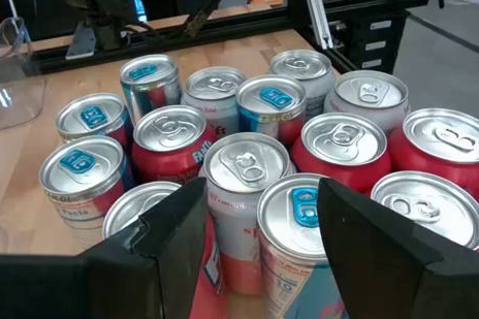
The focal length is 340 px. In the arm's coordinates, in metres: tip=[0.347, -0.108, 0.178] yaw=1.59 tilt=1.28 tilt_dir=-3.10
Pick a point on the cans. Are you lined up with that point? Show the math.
Cans: at (245, 168)
Going straight down, the gripper lands at: (258, 290)
Gap right in the image ≈ -0.002 m
Gap up in the image ≈ 0.077 m
Image right, in the arm's axes = (cos(yaw), sin(yaw)) = (cos(1.59), sin(1.59)) = (-0.019, 1.000)
Image up, in the arm's axes = (-sin(yaw), cos(yaw)) = (-1.000, -0.019)
Move = gap right · image right + gap up · image up = -0.002 · (-0.019, 1.000) + 0.077 · (-1.000, -0.019) = (-0.077, -0.003) m
Goal = tip + move = (0.347, -0.108) + (-0.077, -0.003) = (0.270, -0.111) m
Distance to move = √((-0.077)² + (-0.003)²) = 0.077 m
Lined up (within 0.02 m)? 0.077 ≥ 0.02, so no
